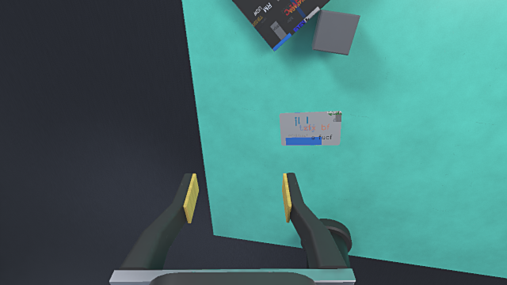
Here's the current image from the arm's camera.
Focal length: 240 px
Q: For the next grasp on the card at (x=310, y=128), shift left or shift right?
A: Right!
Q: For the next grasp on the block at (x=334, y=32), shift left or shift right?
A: Right!
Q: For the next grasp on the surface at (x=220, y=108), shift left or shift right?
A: Left!
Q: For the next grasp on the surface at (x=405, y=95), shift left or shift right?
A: Right!
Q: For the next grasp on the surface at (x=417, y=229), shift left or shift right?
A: Right!
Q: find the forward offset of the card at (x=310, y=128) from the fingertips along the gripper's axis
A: Roughly 17.8 cm.
